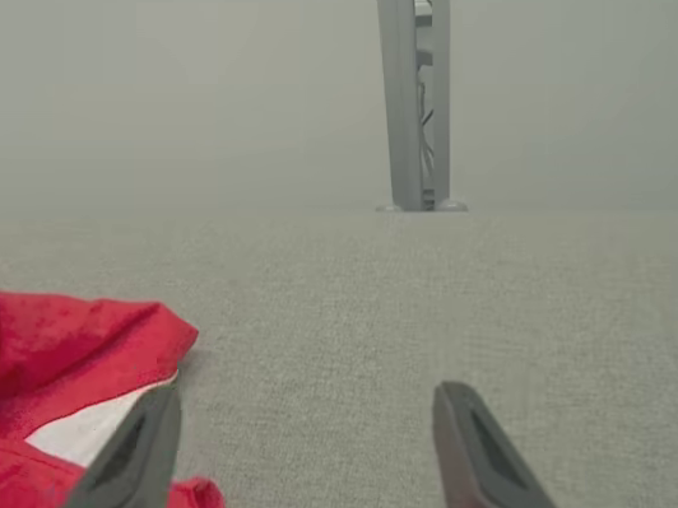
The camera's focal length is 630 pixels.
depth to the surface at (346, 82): 71 centimetres
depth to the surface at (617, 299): 32 centimetres
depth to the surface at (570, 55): 66 centimetres
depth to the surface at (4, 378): 25 centimetres
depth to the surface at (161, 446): 9 centimetres
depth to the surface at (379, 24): 67 centimetres
